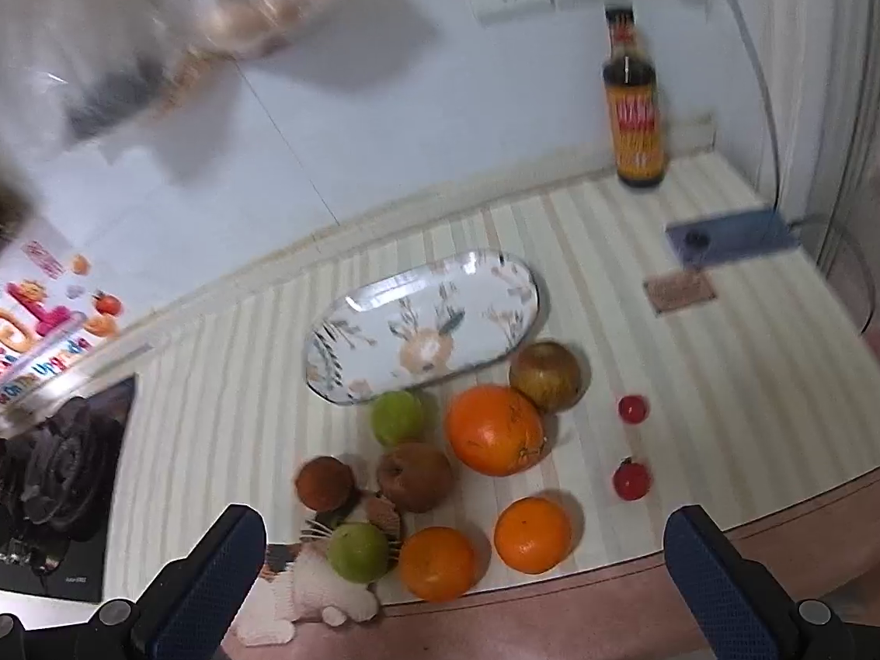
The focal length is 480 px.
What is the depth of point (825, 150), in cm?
41.8
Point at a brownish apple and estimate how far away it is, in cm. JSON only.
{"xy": [546, 375], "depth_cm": 41.7}
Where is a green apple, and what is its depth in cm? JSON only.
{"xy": [398, 417], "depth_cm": 44.1}
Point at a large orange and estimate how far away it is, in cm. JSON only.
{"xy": [495, 430], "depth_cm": 38.7}
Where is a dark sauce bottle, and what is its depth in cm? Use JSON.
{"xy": [634, 107], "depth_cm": 46.4}
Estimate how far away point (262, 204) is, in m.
0.584
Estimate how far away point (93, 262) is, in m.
0.581
